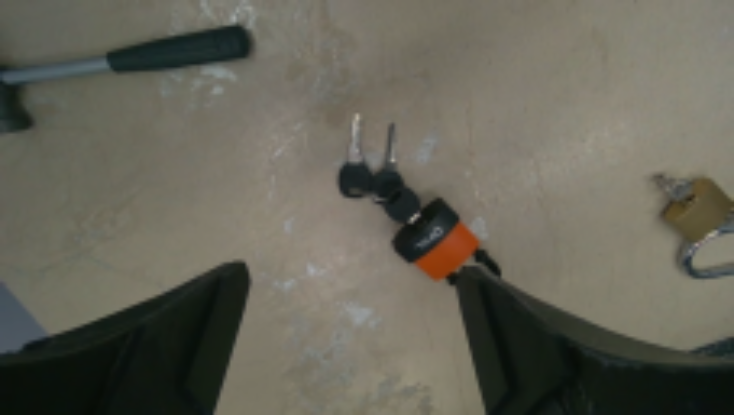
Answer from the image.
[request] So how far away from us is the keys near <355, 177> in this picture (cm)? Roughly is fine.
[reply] 25 centimeters.
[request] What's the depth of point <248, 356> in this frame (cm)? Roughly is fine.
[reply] 30 centimeters.
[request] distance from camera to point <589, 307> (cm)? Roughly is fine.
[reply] 29 centimeters.
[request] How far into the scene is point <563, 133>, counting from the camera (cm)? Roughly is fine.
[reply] 24 centimeters.
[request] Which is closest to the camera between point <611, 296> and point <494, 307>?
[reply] Point <494, 307>.
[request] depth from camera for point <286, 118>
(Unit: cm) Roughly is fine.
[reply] 24 centimeters.
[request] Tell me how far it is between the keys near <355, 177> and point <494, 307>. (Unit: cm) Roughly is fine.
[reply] 16 centimeters.
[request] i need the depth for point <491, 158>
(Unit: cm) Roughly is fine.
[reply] 25 centimeters.
